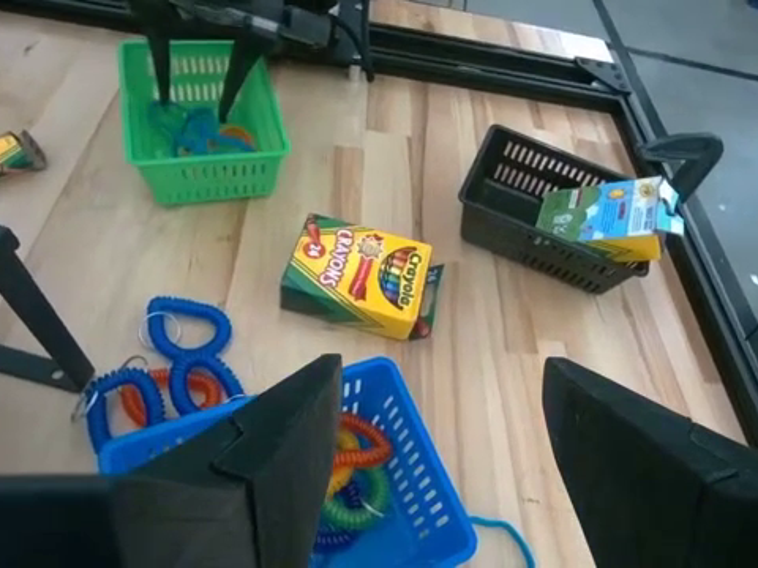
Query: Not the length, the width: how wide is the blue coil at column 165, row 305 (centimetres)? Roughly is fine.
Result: 5
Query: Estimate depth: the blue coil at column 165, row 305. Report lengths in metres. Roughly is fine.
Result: 0.34
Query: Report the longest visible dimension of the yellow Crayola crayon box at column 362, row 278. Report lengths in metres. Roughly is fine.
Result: 0.11
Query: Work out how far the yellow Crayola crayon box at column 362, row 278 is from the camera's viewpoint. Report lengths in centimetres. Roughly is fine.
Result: 36
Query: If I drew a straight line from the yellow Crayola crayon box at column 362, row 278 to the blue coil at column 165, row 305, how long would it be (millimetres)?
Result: 132
